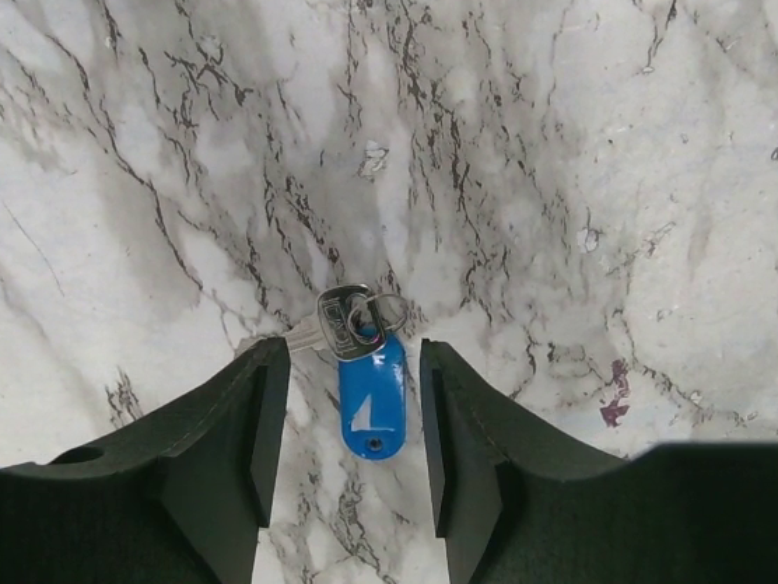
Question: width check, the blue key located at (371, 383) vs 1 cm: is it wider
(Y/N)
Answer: Y.

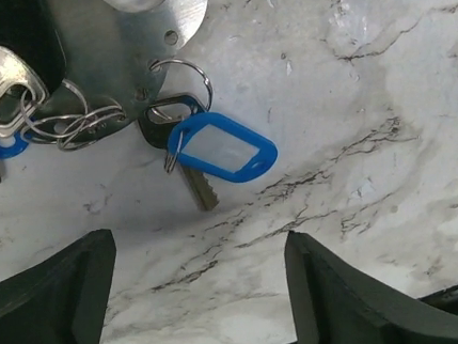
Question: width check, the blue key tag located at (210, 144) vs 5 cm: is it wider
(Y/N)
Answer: N.

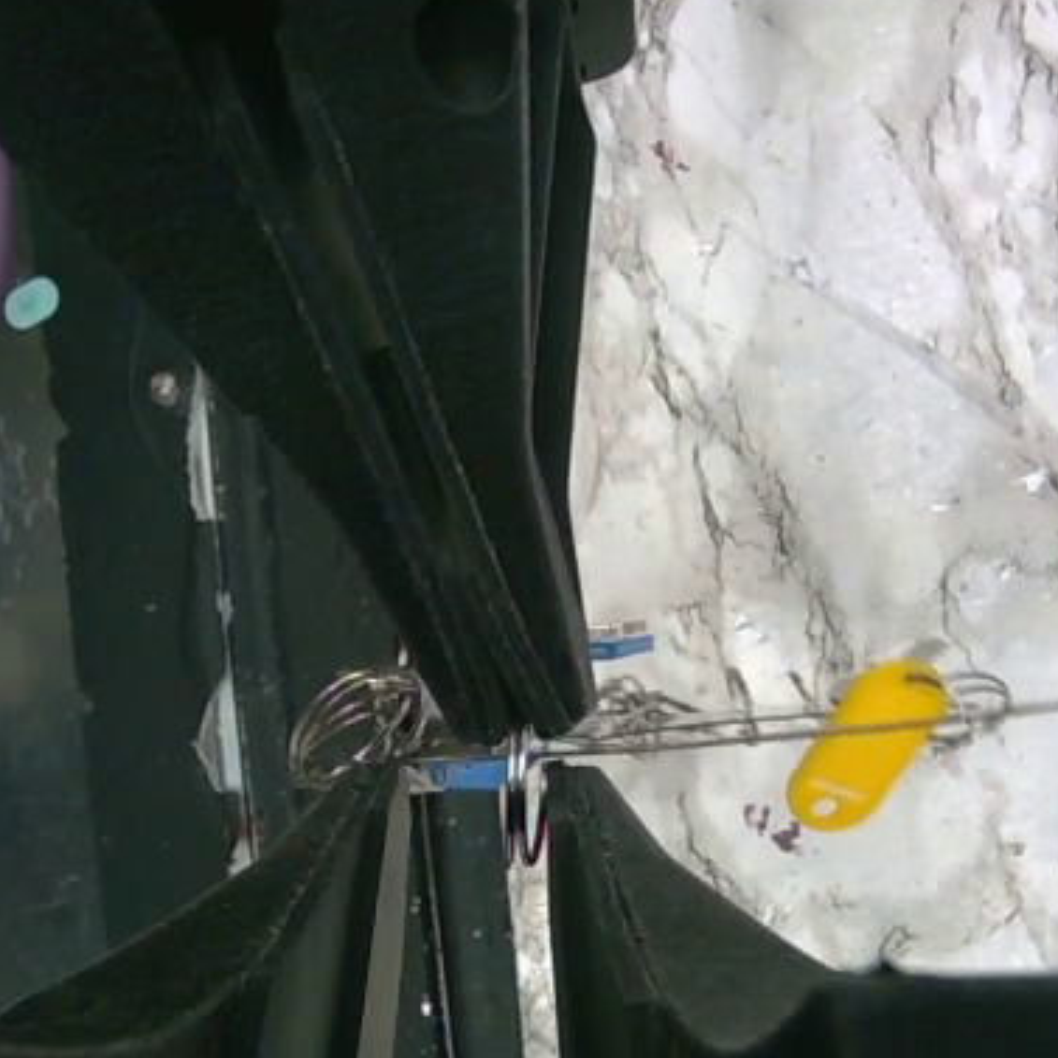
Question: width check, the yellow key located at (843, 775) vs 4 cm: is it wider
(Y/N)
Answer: N.

